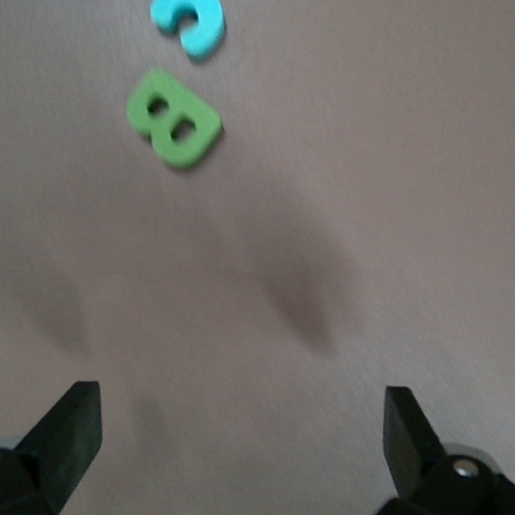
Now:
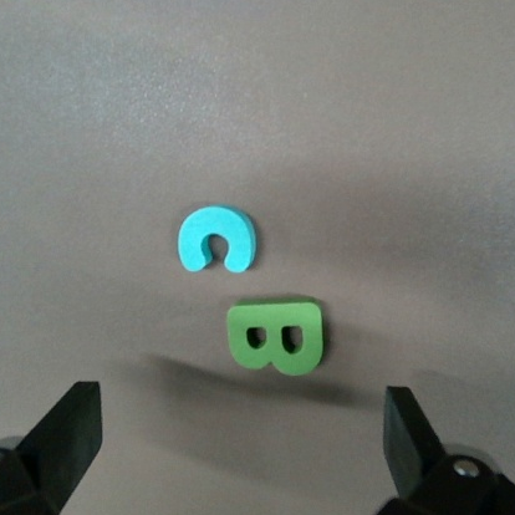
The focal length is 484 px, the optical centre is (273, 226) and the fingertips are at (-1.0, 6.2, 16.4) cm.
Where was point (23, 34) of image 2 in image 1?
out of view
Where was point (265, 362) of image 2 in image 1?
[146, 128]
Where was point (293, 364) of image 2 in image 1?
[167, 150]
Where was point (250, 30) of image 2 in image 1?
out of view
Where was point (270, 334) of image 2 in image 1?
[169, 111]
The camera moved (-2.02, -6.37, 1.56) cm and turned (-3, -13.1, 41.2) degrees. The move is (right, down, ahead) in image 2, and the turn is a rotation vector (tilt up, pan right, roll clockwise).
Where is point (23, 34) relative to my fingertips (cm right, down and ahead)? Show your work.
Match in image 1: out of view, so can't triangulate
Depth by eye ≈ 16.2 cm
Right of the camera ≈ -8.5 cm
Down from the camera ≈ -6.5 cm
Offset = (right, down, depth) − fingertips = (-8.5, -6.5, 16.2) − (-1.0, 6.2, 16.4) = (-7.5, -12.7, -0.2) cm
Would closing now pinch that exact spot? no
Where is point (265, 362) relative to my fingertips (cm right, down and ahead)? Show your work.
Match in image 1: (146, 128)
Lens distortion: small
Without the rotation = (146, 128) rotated by (3, 13.1, -41.2) degrees = (210, 175)
Parallax in y = 175 − 362 = -187 px
Pixels from centre = 175 − 226 = -51 px
Depth = (focal length × move down − pixels from centre × move ahead) ÷ parallax = (484 × (-6.37) − (-51) × 1.56) ÷ (-187) = (-3083.08 − (-79.56)) ÷ (-187) = -3003.52 ÷ (-187) = 16.1 cm
Right of the camera = (x − centre x) × depth ÷ focal length = (265 − 273) × 16.1 ÷ 484 = -0.3 cm
Down from the camera = (y − centre y) × depth ÷ focal length = (362 − 226) × 16.1 ÷ 484 = 4.5 cm
Offset = (right, down, depth) − fingertips = (-0.3, 4.5, 16.1) − (-1.0, 6.2, 16.4) = (0.7, -1.7, -0.3) cm
Would closing now pinch that exact spot? maybe
